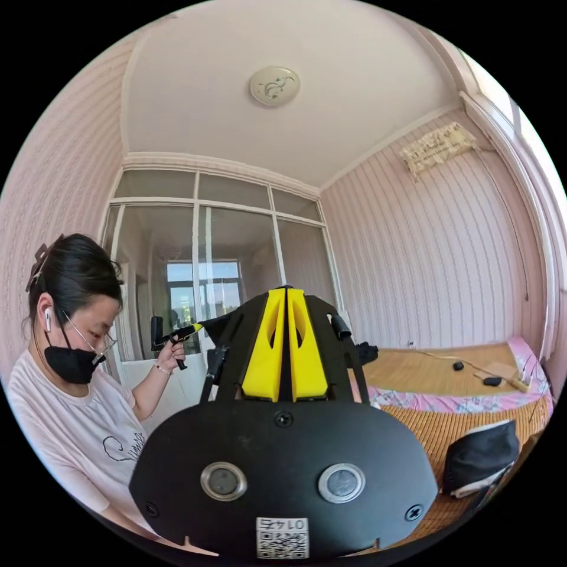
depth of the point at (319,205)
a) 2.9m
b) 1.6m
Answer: a) 2.9m
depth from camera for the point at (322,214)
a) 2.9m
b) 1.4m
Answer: a) 2.9m
